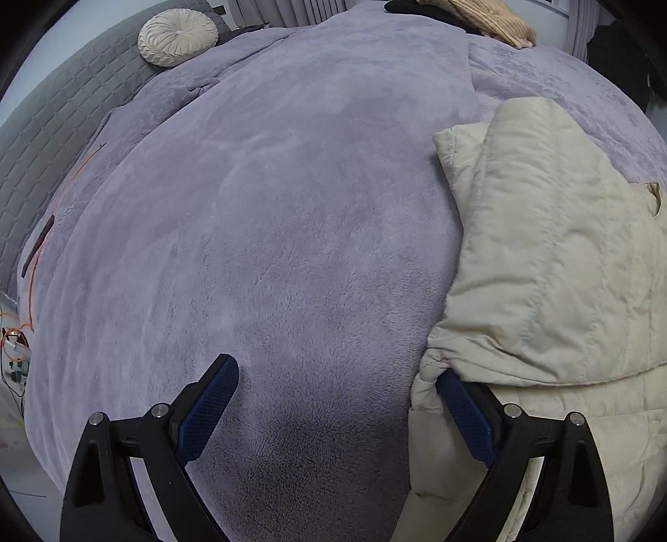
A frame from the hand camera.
**Question:** How far away does the purple bedspread at <292, 209> sit from the point where this was shot?
1. 11.5 in 2. 6.2 in
**Answer:** 2

**Question:** For the spot at pixel <439, 166> and the spot at pixel <542, 195>, how much farther from the camera is the first?
1. 1.6 in 2. 0.9 in 3. 4.8 in 4. 2.8 in
**Answer:** 4

**Question:** Is the spot at pixel <244, 143> out past 5 in from the camera?
1. Yes 2. No
**Answer:** 1

**Question:** what is distance of the spot at pixel <184, 358> to the camera
1. 10.2 in 2. 5.2 in 3. 2.7 in
**Answer:** 2

**Question:** Estimate how far from the lens the spot at pixel <366, 100> is.
1. 7.5 in 2. 11.7 in 3. 18.3 in 4. 4.8 in
**Answer:** 1

